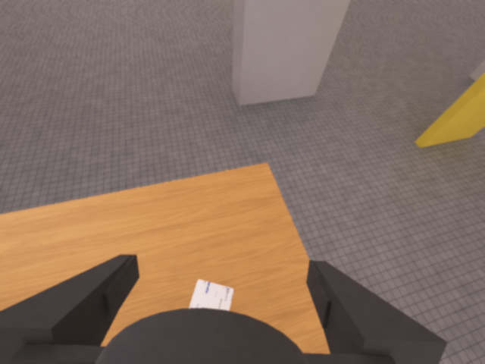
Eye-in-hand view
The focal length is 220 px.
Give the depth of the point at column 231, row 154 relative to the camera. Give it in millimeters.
1245 mm
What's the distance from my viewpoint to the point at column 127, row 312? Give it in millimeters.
297 mm
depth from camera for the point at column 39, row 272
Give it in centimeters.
31.7 cm
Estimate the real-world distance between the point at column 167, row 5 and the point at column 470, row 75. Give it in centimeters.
281.4 cm
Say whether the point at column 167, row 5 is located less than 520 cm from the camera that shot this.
yes
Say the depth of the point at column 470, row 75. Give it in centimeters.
183.5 cm
